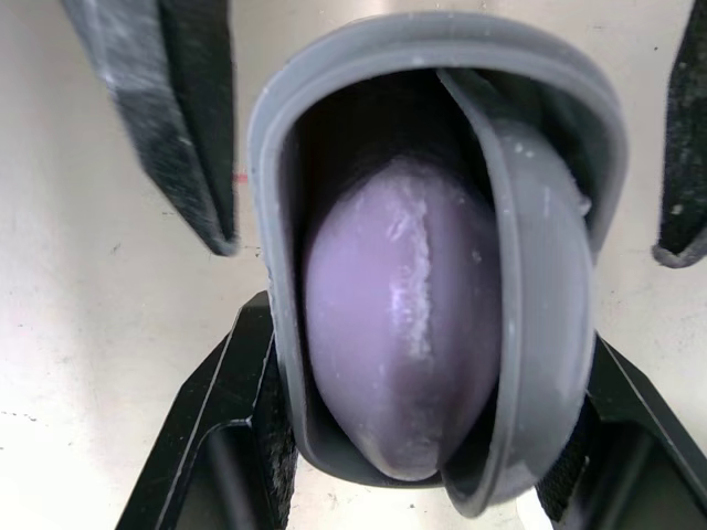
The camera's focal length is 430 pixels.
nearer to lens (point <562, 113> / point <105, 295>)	point <562, 113>
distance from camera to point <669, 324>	14 centimetres
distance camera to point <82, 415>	13 centimetres
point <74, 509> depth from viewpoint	13 centimetres
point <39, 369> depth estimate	12 centimetres
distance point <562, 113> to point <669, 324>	12 centimetres
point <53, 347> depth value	12 centimetres
